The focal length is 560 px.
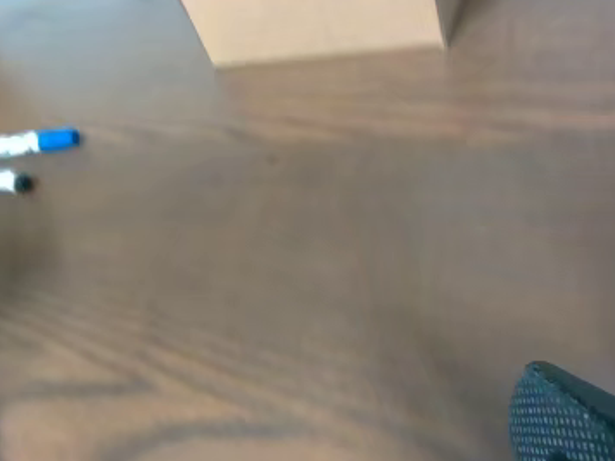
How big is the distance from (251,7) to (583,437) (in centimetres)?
38.0

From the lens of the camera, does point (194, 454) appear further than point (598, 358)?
Yes

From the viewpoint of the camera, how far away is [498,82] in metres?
0.35

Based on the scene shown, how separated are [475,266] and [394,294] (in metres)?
0.04

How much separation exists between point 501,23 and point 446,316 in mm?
224

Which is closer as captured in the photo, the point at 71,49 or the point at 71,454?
the point at 71,454

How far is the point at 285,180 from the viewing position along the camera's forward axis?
0.35m

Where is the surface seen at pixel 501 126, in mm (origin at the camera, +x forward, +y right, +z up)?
(324, 107, 58)

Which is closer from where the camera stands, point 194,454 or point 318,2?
point 194,454

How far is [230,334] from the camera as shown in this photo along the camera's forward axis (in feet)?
0.95

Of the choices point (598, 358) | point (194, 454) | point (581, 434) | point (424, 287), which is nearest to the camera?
point (581, 434)

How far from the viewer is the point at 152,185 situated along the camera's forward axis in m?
0.39

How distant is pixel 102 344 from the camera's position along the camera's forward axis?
0.31m

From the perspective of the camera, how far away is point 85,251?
36.6 cm

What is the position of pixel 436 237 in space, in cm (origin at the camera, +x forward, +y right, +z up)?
(29.0, 6.3, -0.3)

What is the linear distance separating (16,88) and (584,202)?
0.55 m

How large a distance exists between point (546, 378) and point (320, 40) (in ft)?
1.17

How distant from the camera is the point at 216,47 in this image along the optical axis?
1.455 ft

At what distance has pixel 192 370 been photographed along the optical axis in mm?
281

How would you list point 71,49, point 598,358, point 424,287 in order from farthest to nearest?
point 71,49, point 424,287, point 598,358

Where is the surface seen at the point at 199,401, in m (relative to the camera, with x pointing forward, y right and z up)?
(0.269, -0.052, -0.082)

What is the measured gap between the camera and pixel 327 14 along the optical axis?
0.39 metres

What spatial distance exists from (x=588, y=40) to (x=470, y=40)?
68 millimetres
